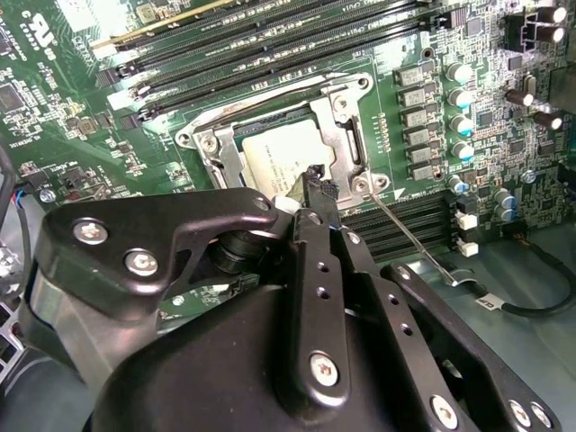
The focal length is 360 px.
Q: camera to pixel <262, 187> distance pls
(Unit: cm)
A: approx. 19.2 cm
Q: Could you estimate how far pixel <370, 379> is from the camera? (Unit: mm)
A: approx. 75 mm
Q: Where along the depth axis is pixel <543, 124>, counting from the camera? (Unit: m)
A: approx. 0.180 m
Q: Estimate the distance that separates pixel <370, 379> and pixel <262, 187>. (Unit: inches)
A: approx. 5.1 in
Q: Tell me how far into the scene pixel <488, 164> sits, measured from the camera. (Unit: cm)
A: approx. 19.7 cm
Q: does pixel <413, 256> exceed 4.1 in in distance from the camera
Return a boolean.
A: true
